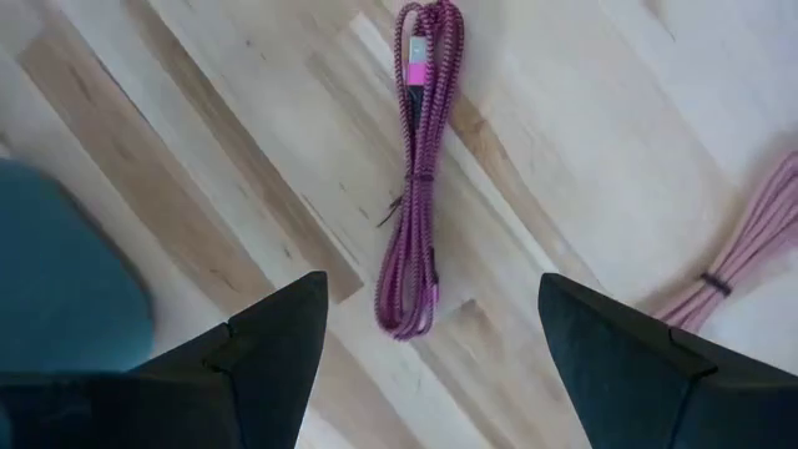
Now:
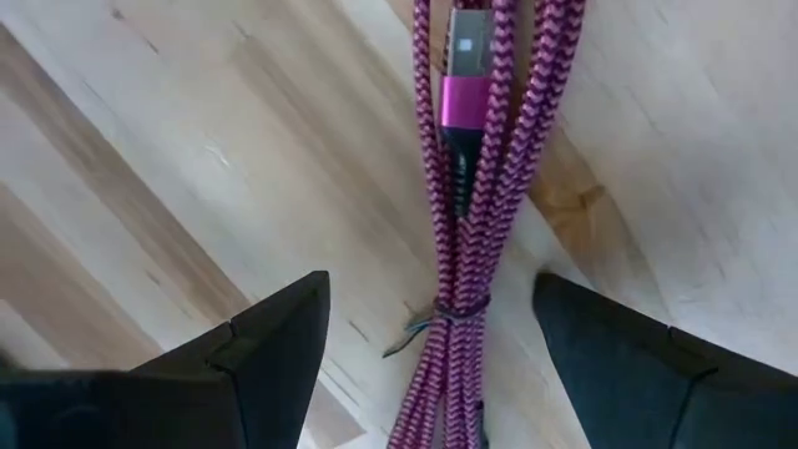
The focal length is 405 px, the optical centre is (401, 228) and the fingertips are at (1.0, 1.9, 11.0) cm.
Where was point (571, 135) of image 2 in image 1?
[467, 95]
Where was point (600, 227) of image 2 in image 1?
[485, 141]
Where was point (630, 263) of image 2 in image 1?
[502, 159]
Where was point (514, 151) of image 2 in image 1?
[439, 95]
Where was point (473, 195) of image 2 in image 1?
[420, 117]
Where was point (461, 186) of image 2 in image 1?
[416, 113]
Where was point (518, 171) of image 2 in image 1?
[441, 107]
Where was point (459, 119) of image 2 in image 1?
[415, 83]
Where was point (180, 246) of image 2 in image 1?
[263, 170]
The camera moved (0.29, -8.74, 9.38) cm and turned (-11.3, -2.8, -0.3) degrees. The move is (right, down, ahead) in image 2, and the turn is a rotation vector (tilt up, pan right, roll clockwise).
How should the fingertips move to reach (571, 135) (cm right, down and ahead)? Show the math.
Match in image 1: (467, 95)
Lens distortion: small
With the camera's turn undone = (467, 95) rotated by (11.3, 2.8, 0.3) degrees = (496, -2)
Disparity in y = -2 - 135 = -137 px
Pixels from centre = -2 - 228 = -230 px
Depth = (focal length · move down - pixels from centre · move ahead) / disparity = (405 · (-8.74) - (-230) · 9.38) / (-137) = (-3539.7 - (-2157.4)) / (-137) = -1382.3 / (-137) = 10.1 cm
Right of the camera = (x - centre x) · depth / focal length = (571 - 401) · 10.1 / 405 = 4.2 cm
Down from the camera = (y - centre y) · depth / focal length = (135 - 228) · 10.1 / 405 = -2.3 cm
From the fingertips = (right, down, depth) - fingertips = (4.2, -2.3, 10.1) - (1.0, 1.9, 11.0) = (3.2, -4.2, -0.9) cm
Would closing now pinch that exact spot? no
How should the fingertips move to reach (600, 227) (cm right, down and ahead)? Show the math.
Match in image 1: (485, 141)
Lens distortion: small
With the camera's turn undone = (485, 141) rotated by (11.3, 2.8, 0.3) degrees = (513, 51)
Disparity in y = 51 - 227 = -176 px
Pixels from centre = 51 - 228 = -177 px
Depth = (focal length · move down - pixels from centre · move ahead) / disparity = (405 · (-8.74) - (-177) · 9.38) / (-176) = (-3539.7 - (-1660.26)) / (-176) = -1879.44 / (-176) = 10.7 cm
Right of the camera = (x - centre x) · depth / focal length = (600 - 401) · 10.7 / 405 = 5.3 cm
Down from the camera = (y - centre y) · depth / focal length = (227 - 228) · 10.7 / 405 = 0.0 cm
From the fingertips = (right, down, depth) - fingertips = (5.3, 0.0, 10.7) - (1.0, 1.9, 11.0) = (4.3, -1.9, -0.3) cm
Would closing now pinch that exact spot? no
